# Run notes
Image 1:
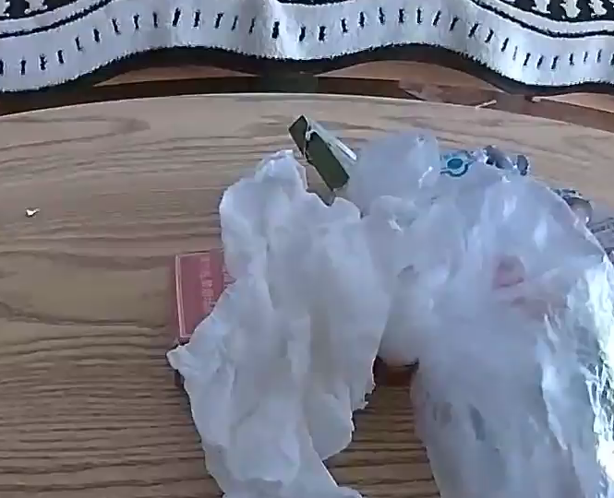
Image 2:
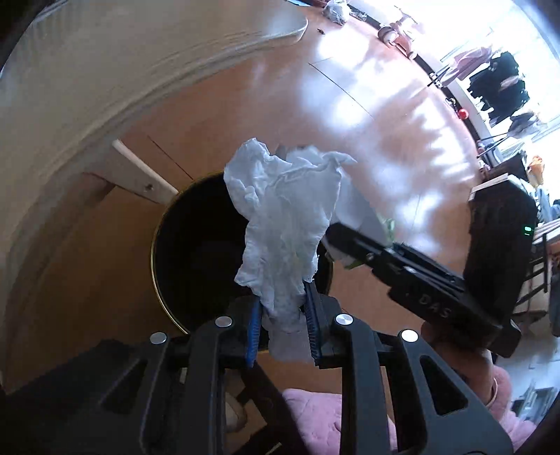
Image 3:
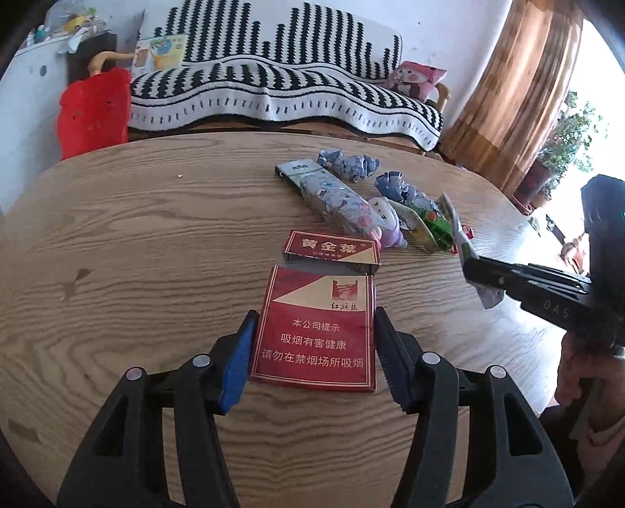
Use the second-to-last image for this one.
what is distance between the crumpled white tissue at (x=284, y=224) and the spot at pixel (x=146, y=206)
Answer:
roughly 47.8 centimeters
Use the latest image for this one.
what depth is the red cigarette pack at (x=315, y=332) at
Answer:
roughly 10.6 centimeters
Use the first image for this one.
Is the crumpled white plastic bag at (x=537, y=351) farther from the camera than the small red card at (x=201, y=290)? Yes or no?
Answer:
no
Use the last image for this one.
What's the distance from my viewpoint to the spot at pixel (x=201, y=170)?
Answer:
roughly 27.6 centimeters
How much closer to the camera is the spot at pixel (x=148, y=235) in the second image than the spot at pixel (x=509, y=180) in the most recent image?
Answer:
105.1 centimeters
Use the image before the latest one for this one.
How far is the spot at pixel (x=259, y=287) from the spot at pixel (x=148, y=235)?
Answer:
roughly 45.2 centimeters
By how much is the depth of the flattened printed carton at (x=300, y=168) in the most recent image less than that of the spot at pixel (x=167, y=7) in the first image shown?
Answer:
50.9 centimeters
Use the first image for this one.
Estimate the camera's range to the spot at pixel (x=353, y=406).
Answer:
roughly 17.3 centimeters
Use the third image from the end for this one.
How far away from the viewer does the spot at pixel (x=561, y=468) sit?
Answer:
roughly 11.8 centimeters
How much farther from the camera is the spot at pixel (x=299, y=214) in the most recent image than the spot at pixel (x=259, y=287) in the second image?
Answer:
15.3 centimeters
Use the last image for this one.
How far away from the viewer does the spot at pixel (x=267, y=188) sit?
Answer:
roughly 27.6 centimeters
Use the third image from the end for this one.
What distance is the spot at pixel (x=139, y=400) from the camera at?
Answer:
roughly 19.9 centimeters
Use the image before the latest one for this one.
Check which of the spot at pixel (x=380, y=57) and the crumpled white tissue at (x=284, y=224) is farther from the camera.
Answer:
the spot at pixel (x=380, y=57)
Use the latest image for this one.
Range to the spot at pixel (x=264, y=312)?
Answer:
roughly 11.1 centimeters
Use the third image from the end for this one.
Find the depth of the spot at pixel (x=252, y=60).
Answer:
roughly 86.3 centimeters
